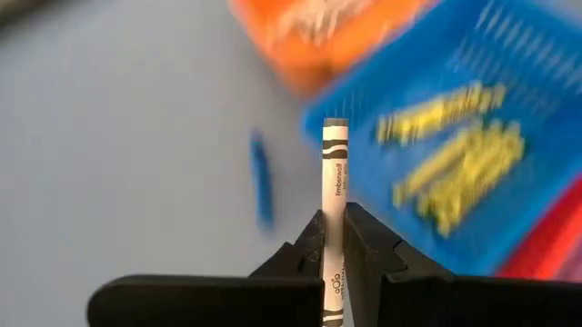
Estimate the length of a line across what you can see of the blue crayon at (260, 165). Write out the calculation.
Physical span ≈ 7.0 cm
Edge pixels: (256, 132), (268, 229)
Apparent span = √((268 - 256)² + (229 - 132)²) = 98 px
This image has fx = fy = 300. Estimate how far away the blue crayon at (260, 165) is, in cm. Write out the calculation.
Depth = focal length · physical span / apparent span = 300 · 7.0 / 98 = 21.4 cm
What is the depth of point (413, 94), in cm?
21.3
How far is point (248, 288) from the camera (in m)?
0.04
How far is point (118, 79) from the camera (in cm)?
24.1
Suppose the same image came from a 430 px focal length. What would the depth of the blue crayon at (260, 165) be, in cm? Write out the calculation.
Depth = focal length · physical span / apparent span = 430 · 7.0 / 98 = 30.7 cm
